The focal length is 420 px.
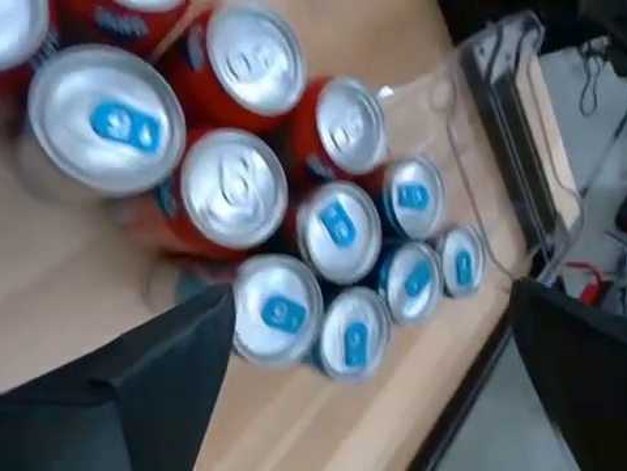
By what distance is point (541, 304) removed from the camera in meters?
0.091

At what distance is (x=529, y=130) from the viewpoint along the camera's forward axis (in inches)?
23.21

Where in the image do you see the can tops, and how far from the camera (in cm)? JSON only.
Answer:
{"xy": [332, 228], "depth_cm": 23.1}

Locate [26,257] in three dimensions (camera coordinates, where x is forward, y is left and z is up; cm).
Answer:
(25.8, 17.1, -1.3)

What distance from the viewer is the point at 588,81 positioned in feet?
9.258

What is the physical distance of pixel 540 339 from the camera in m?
0.091

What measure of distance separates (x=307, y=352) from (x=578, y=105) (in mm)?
3198

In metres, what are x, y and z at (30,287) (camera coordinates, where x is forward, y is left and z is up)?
(0.259, 0.169, -0.031)

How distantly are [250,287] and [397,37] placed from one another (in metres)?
0.369

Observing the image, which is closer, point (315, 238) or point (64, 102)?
point (64, 102)

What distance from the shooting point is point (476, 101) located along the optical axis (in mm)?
540

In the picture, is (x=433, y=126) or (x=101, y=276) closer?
(x=101, y=276)

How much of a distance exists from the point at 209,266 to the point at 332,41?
10.81 inches

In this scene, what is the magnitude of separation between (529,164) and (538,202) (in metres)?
0.058

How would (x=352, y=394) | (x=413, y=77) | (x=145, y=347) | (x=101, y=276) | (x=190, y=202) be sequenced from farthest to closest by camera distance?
(x=413, y=77)
(x=352, y=394)
(x=101, y=276)
(x=190, y=202)
(x=145, y=347)

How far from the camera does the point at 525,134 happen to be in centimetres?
58.1

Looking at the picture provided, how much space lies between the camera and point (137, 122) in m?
0.172

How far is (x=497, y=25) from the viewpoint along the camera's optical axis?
18.79 inches
